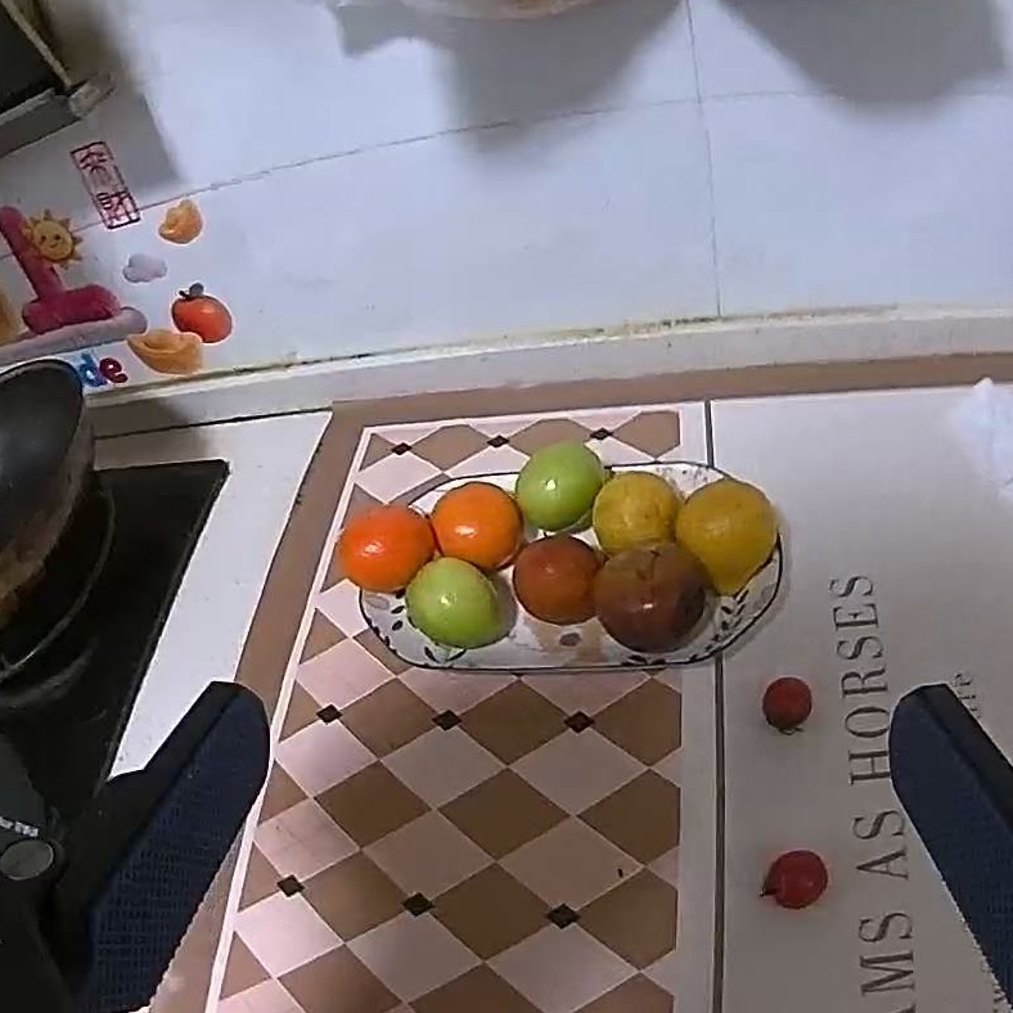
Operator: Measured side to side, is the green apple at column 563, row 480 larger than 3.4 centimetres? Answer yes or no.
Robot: yes
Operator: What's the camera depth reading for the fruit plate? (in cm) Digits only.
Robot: 48.3
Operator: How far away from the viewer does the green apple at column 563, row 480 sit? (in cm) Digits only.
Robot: 50.6
